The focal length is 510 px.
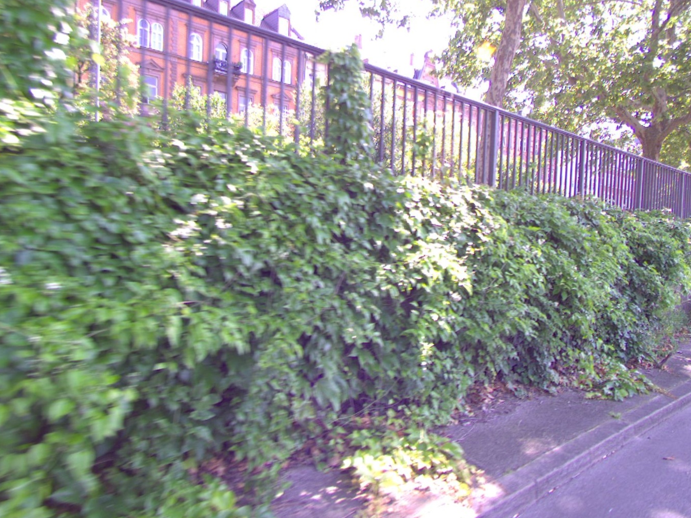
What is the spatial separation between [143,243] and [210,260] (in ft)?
1.01

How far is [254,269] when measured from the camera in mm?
2677

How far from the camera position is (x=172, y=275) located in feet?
7.49

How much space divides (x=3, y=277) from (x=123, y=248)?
1.89 ft

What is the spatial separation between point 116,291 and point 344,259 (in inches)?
54.9

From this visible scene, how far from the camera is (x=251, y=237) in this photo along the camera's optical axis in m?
2.68

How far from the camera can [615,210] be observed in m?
6.08

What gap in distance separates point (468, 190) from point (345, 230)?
1591mm

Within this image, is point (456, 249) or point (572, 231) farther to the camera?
point (572, 231)

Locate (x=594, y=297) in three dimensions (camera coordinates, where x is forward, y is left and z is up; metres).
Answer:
(4.84, -2.35, -0.35)

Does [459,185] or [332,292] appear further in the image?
[459,185]

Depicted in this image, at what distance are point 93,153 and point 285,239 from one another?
103cm

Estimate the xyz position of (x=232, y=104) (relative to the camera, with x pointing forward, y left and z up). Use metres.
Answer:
(3.11, 0.70, 0.91)

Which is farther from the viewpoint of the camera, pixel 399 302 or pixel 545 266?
pixel 545 266

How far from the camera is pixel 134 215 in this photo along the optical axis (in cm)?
230

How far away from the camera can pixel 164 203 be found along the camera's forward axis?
8.12ft

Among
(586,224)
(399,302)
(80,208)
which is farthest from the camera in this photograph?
(586,224)

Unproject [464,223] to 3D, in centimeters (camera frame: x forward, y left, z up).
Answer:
(411, -96, 27)

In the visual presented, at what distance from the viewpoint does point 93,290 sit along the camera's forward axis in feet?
6.58

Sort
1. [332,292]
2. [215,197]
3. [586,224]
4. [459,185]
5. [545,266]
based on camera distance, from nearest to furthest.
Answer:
[215,197], [332,292], [459,185], [545,266], [586,224]

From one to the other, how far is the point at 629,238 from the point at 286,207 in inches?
190

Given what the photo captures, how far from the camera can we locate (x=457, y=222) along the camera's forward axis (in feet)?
13.0

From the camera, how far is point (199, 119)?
2.95 meters
